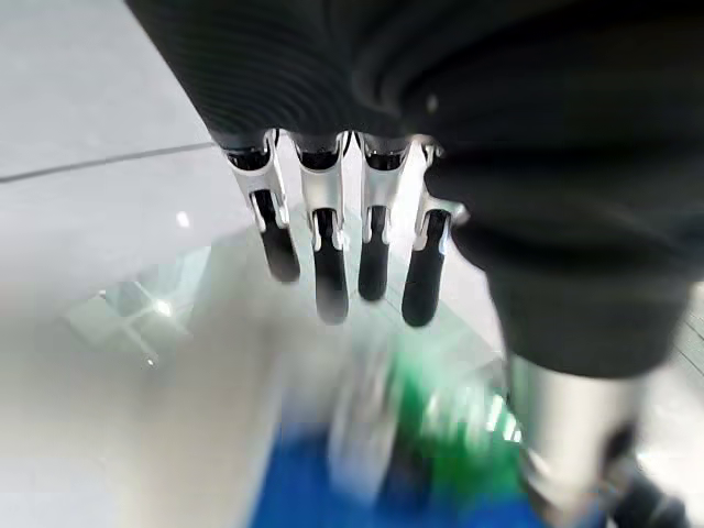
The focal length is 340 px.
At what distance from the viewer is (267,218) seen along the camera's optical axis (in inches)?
5.92

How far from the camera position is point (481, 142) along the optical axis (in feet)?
0.189

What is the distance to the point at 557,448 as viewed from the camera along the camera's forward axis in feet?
0.423

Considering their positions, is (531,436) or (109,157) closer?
(531,436)

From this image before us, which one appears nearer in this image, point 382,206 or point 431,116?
point 431,116

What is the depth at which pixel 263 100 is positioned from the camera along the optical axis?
0.224 feet

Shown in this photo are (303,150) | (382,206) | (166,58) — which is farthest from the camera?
(382,206)

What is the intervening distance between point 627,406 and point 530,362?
2.6 centimetres

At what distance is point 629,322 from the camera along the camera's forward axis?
67 mm

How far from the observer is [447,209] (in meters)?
0.143

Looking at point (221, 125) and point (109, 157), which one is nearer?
point (221, 125)

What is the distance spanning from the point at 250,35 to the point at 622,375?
0.099 metres

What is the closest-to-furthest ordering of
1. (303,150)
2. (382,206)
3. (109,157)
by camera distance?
(303,150) < (382,206) < (109,157)

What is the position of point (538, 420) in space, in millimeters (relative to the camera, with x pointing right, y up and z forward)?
(55, -42, 105)

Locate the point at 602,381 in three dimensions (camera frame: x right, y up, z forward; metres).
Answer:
(0.057, -0.023, 0.080)

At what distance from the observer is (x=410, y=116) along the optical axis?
63 mm

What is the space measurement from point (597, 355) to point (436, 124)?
2.38 inches

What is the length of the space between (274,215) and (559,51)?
12.4 cm

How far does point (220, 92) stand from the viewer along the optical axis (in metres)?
0.068

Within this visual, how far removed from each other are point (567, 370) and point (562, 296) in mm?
25

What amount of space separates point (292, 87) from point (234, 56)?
1.0 centimetres

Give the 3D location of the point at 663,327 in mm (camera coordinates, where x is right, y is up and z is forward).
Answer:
(60, -8, 67)

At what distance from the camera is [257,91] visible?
0.066 metres
